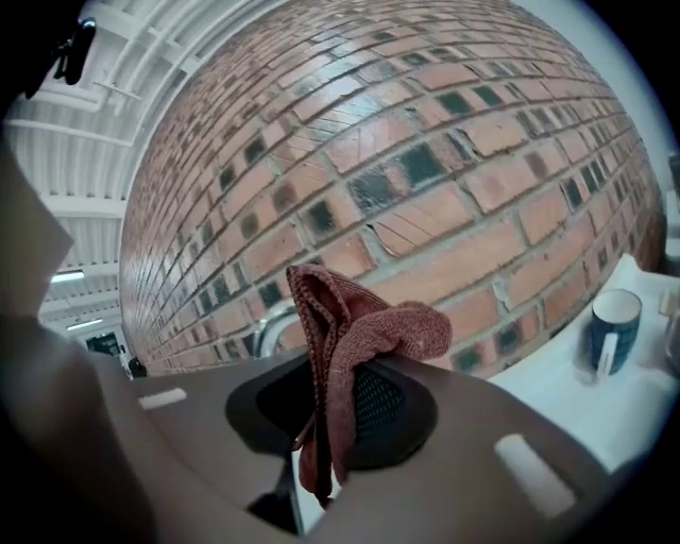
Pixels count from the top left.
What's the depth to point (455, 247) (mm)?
Approx. 158 millimeters
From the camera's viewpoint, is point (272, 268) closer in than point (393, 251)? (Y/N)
N
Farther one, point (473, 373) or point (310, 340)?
Point (473, 373)
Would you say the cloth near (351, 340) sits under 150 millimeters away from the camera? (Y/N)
Y
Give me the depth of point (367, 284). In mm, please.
Approx. 191 millimeters
